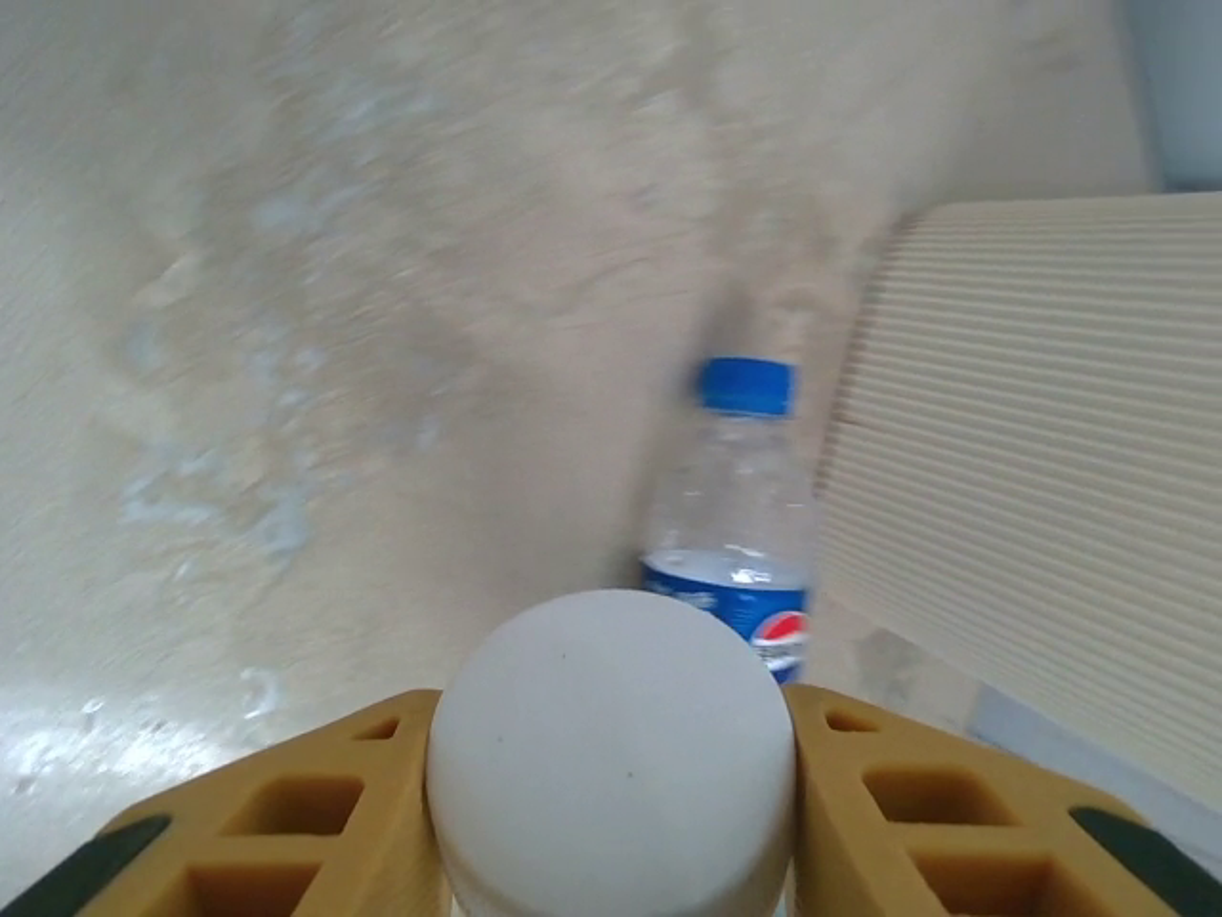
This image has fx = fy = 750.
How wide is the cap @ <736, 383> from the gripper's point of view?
approx. 1.8 centimeters
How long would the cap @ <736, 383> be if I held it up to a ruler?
approx. 2.9 centimeters
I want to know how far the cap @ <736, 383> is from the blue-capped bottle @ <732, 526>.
approx. 4.6 centimeters
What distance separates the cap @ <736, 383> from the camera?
approx. 24.2 centimeters
